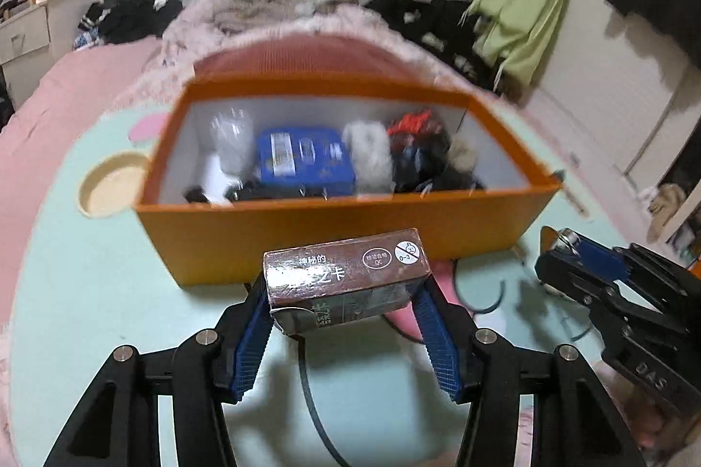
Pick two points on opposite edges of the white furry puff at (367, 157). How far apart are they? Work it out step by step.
Actual size ≈ 2.8 cm
Edges: (351, 160), (390, 154)
Size in pixels = √((390 − 351)² + (160 − 154)²) = 39 px
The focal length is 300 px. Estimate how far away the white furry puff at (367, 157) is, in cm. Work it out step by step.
Depth = focal length × actual size ÷ size in pixels = 300 × 2.8 ÷ 39 = 21.5 cm
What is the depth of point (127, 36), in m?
0.785
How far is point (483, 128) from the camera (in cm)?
23.2
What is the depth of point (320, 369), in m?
0.136
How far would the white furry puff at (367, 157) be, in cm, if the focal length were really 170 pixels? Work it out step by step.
Depth = focal length × actual size ÷ size in pixels = 170 × 2.8 ÷ 39 = 12.2 cm
